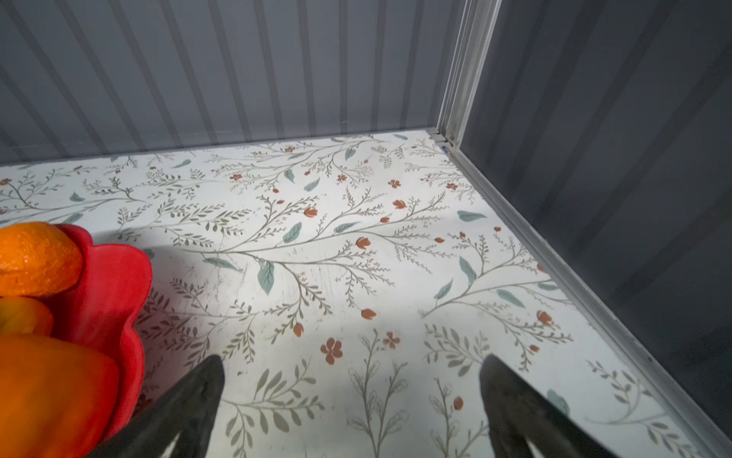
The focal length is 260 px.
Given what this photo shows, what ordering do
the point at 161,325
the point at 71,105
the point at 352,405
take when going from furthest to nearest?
1. the point at 71,105
2. the point at 161,325
3. the point at 352,405

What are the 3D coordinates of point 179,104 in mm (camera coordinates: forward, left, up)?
(395, 266, 172)

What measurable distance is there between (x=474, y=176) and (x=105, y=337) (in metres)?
0.459

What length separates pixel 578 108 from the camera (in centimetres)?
27.0

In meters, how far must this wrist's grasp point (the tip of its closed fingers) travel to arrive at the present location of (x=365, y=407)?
0.096

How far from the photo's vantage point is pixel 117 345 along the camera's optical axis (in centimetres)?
17.7

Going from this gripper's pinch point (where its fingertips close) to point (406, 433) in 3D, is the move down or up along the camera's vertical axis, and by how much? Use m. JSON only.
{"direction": "down", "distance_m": 0.071}

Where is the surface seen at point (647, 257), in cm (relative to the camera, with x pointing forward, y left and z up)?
(22.8, -26.2, -2.9)

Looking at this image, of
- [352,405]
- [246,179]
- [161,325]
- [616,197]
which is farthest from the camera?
[246,179]

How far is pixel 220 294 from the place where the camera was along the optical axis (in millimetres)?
223

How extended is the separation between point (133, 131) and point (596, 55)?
23.91 inches

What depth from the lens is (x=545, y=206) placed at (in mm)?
323

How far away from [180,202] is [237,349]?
0.201 m

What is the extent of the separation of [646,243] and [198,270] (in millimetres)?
406

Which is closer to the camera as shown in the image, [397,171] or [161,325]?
[161,325]

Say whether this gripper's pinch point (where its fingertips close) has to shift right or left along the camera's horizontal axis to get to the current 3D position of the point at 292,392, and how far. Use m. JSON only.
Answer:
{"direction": "left", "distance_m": 0.040}

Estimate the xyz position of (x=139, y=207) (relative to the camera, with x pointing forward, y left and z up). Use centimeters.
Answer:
(30.2, 25.1, 1.7)

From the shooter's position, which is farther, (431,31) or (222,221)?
(431,31)

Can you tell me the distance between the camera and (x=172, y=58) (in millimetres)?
358

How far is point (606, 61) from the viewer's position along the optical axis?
9.51 inches

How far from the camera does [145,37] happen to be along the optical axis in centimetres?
33.8

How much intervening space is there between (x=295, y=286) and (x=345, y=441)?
0.113 m

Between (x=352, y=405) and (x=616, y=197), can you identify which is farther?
(x=616, y=197)

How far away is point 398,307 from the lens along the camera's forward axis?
0.216m

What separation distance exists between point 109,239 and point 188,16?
10.97 inches

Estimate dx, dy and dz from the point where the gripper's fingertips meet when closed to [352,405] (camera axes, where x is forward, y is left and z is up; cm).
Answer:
(7.3, 0.0, -6.1)

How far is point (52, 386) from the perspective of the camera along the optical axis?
118 millimetres
